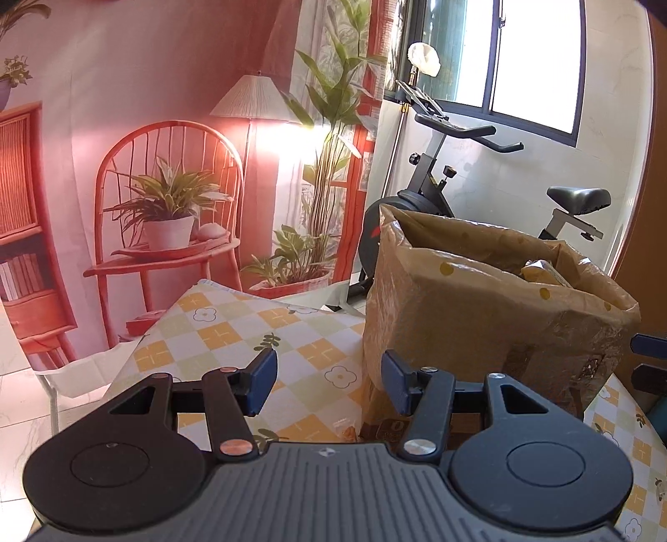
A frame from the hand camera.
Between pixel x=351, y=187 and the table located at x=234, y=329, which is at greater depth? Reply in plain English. Of pixel x=351, y=187 and the table located at x=234, y=329, the one with the larger depth is pixel x=351, y=187.
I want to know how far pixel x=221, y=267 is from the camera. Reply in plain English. Pixel x=221, y=267 appears at a camera distance of 87.4 cm.
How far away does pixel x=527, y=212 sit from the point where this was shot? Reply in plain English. Measured from the camera, pixel x=527, y=212 is 111.9 cm away.
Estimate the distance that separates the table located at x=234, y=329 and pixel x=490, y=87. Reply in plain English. The real-world distance between the table located at x=234, y=329 and pixel x=490, y=87 is approximately 157.8 cm.
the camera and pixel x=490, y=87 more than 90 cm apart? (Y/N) Y
